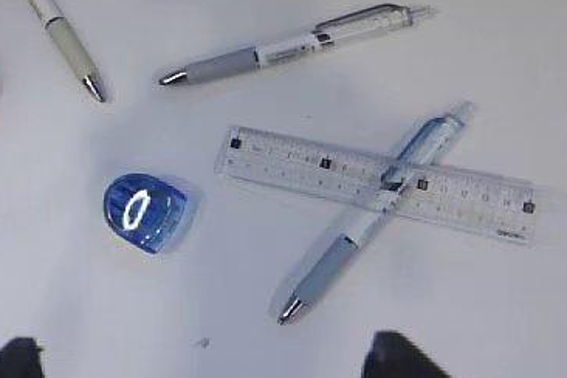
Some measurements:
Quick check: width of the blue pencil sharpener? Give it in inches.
1.6 in

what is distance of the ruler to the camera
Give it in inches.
15.0 in

